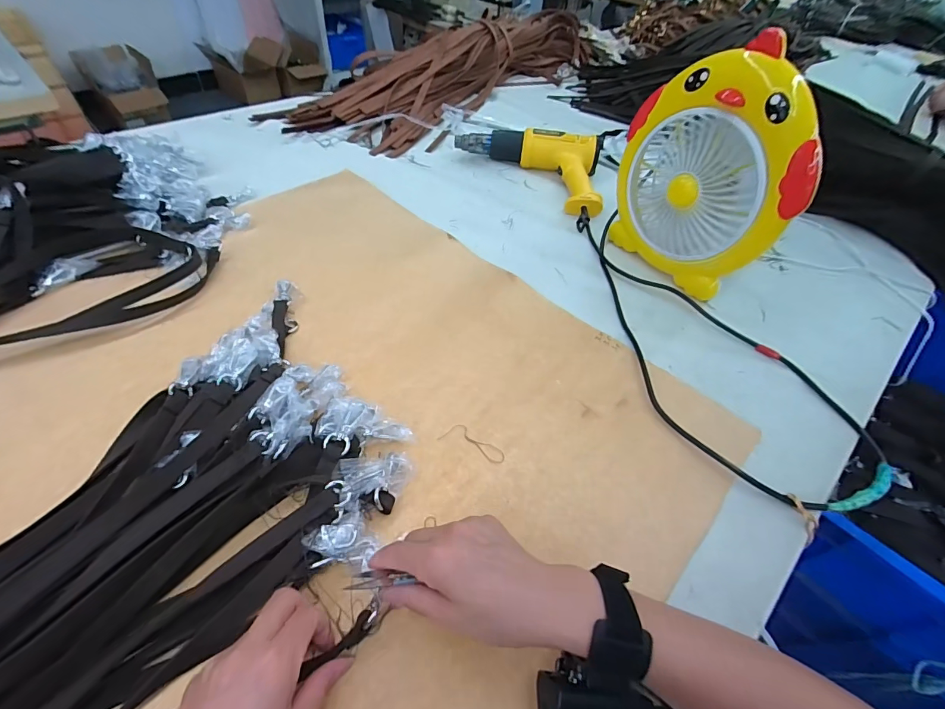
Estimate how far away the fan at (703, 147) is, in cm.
55.5
